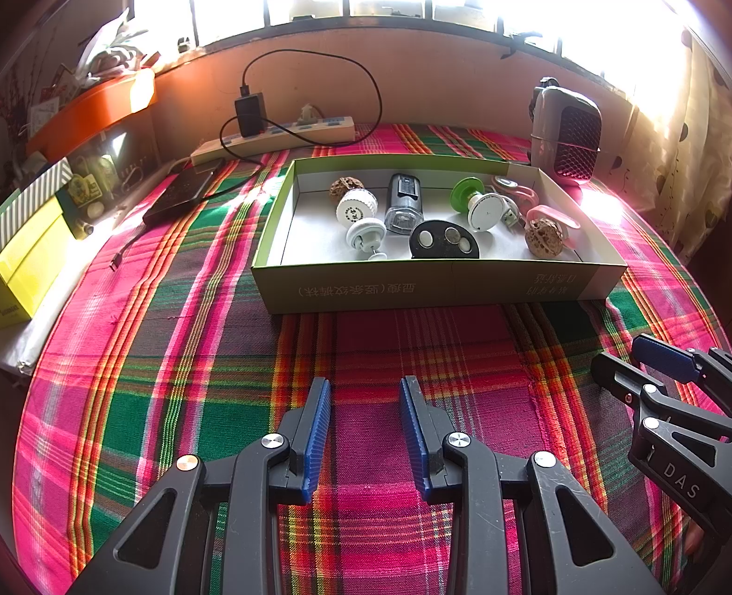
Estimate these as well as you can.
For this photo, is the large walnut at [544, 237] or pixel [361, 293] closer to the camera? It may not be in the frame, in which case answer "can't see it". I'd say pixel [361, 293].
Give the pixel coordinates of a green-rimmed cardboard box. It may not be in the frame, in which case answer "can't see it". [438, 287]
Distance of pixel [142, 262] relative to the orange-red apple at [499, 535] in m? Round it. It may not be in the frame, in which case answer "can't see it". can't see it
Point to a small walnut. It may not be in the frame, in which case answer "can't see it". [345, 186]
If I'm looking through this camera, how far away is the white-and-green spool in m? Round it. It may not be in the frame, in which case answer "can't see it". About 0.19 meters.
